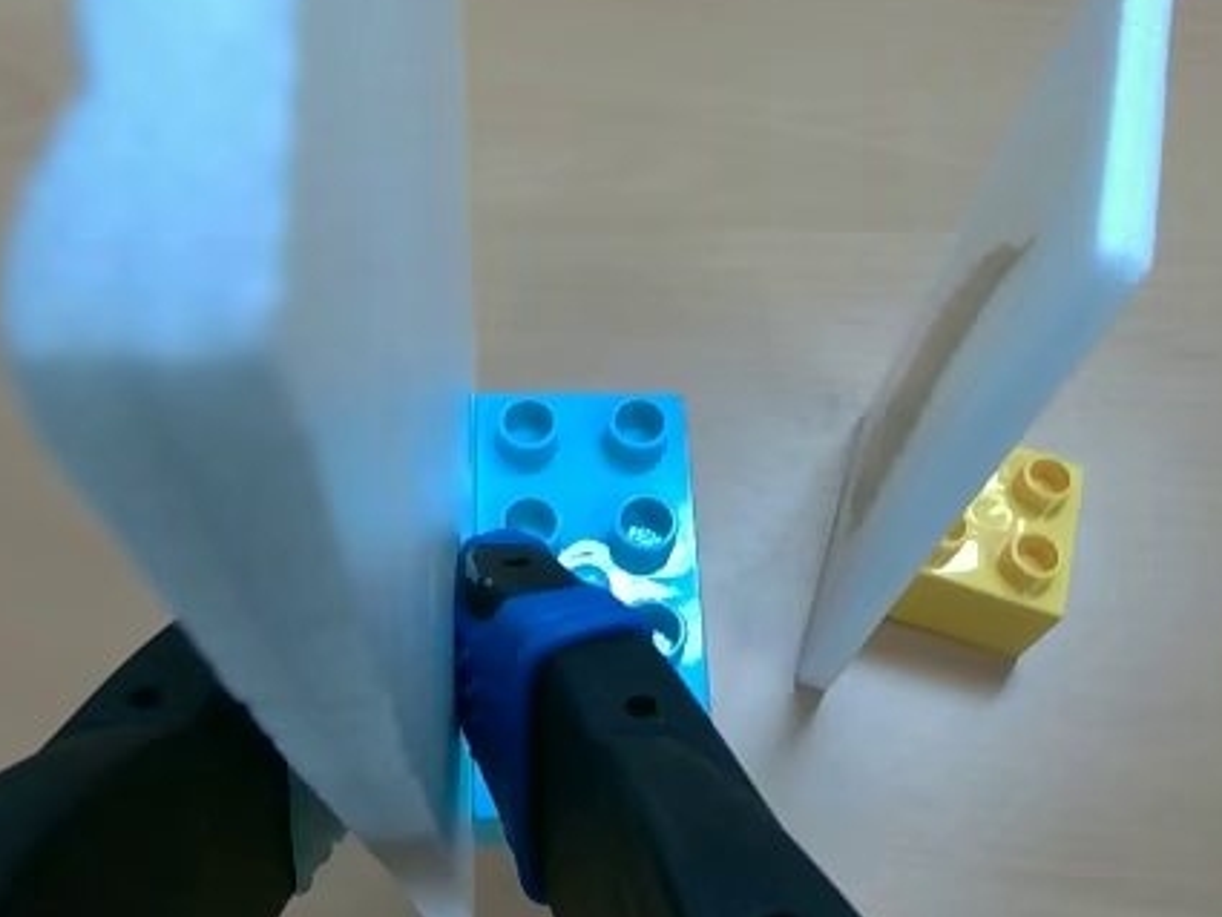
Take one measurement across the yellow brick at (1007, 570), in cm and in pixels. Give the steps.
Physical span ≈ 3.8 cm
Endpoints: (954, 643), (1079, 474)
Span in pixels = √((1079 − 954)² + (643 − 474)²) = 210 px
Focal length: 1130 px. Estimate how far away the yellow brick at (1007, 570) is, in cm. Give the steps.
Depth = focal length × physical span / span in pixels = 1130 × 3.8 / 210 = 20.4 cm
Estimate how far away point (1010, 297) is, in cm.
13.5
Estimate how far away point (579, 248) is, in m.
0.261
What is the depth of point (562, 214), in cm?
26.5
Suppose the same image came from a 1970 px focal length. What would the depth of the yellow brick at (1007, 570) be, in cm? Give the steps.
Depth = focal length × physical span / span in pixels = 1970 × 3.8 / 210 = 35.6 cm
